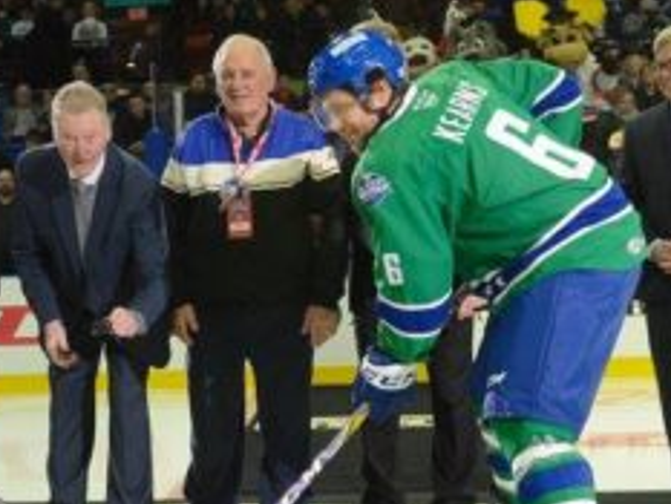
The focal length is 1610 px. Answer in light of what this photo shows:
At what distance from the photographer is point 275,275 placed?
16.4ft

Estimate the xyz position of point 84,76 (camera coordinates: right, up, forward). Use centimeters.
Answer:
(-216, 152, 1376)

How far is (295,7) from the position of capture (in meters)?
16.4

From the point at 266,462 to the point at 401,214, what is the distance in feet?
5.70

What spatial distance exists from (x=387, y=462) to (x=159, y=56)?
1056 cm

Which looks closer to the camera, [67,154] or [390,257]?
[390,257]

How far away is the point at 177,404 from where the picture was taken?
9.78 meters

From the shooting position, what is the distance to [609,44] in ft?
42.9

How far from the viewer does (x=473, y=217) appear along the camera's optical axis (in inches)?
145

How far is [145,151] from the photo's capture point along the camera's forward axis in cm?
1058

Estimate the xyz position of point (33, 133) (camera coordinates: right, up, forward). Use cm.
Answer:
(-221, 87, 1162)

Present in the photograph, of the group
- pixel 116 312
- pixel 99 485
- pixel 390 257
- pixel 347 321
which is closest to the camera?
pixel 390 257

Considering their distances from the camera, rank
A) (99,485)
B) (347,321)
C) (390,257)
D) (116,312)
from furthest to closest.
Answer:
(347,321), (99,485), (116,312), (390,257)

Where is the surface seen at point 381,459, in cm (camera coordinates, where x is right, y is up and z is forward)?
(14, -66, 515)

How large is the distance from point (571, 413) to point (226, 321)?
1618 millimetres

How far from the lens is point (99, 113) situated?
5040mm

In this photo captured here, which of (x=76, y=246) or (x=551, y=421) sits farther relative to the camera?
(x=76, y=246)

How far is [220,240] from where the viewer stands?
4.99m

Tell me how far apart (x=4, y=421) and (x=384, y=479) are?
438 centimetres

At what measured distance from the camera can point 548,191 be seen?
12.0 ft

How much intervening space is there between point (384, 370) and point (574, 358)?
1.37 feet

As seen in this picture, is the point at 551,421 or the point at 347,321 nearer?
the point at 551,421

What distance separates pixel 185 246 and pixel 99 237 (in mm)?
289
